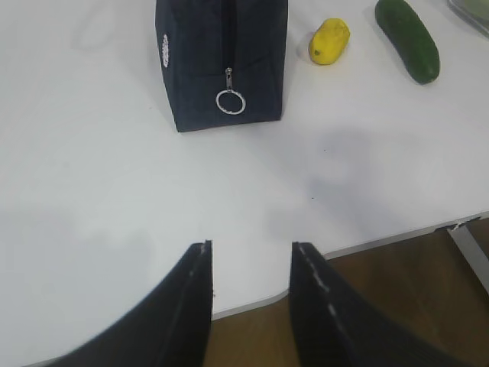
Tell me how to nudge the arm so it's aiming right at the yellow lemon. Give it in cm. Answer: right: 10.2, up: 5.6
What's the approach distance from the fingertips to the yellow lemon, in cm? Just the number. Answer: 39.5
